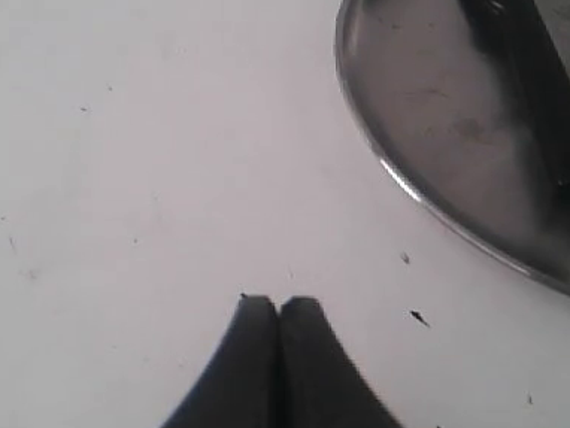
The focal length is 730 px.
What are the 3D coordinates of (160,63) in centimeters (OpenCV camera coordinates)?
(-5.2, -6.3, 30.3)

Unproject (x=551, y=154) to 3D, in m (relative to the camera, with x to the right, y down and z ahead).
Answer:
(0.097, -0.022, 0.269)

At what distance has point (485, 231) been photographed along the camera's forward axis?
254 mm

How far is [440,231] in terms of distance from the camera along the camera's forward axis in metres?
0.254

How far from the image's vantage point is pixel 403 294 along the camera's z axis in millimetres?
239

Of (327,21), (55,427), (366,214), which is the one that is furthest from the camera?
(327,21)

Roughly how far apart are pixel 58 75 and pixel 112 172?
0.201 ft

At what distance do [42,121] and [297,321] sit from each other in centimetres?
20.5

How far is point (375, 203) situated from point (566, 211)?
67mm

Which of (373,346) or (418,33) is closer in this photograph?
(373,346)

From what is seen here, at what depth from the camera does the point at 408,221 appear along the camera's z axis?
25.6 centimetres

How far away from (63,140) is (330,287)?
116 millimetres

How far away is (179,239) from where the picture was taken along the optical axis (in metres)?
0.248

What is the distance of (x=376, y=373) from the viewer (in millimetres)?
223

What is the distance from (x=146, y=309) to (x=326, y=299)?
57 mm

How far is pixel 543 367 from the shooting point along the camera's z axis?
0.724 ft

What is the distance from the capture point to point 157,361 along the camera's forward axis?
0.730ft

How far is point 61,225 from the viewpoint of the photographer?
25.0 centimetres

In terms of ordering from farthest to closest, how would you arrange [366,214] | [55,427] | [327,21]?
[327,21], [366,214], [55,427]

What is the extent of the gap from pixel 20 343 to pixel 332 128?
0.133m

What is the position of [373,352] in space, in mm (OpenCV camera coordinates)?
(27, 42, 227)

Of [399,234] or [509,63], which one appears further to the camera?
[509,63]

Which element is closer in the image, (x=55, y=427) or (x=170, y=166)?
(x=55, y=427)
